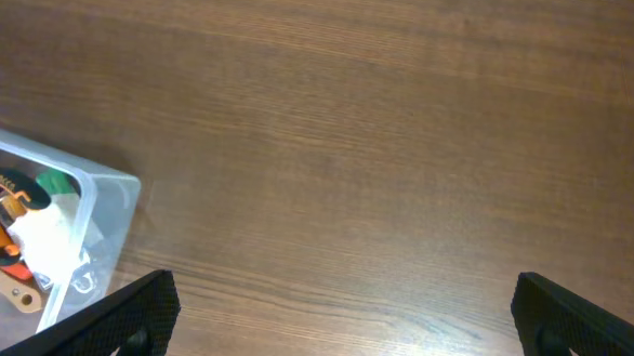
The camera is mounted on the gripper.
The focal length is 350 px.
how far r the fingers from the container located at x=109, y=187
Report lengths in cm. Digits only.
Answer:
29.6
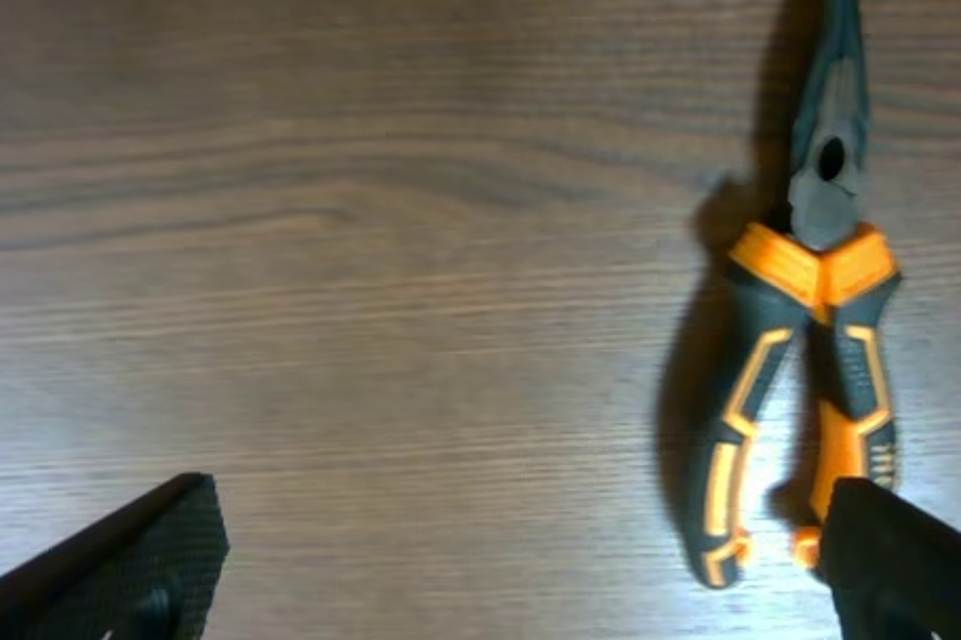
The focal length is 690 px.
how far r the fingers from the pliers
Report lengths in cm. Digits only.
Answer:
10.2
